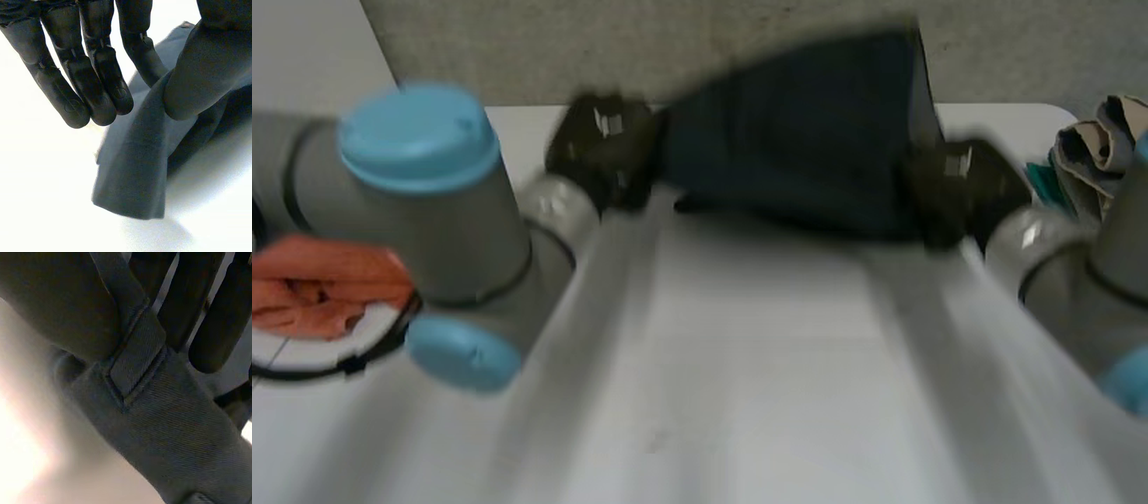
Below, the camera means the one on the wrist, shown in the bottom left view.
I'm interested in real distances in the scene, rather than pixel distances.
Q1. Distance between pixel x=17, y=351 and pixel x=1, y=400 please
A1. Roughly 5.5 cm.

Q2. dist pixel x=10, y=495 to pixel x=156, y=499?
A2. Roughly 11.8 cm.

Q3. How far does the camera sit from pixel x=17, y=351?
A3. Roughly 30.5 cm.

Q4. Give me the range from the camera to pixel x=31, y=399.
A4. Roughly 28.2 cm.

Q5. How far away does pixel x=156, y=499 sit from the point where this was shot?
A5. Roughly 28.0 cm.

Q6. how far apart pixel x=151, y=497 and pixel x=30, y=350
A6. Roughly 16.9 cm.

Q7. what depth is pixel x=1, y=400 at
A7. Roughly 26.8 cm.

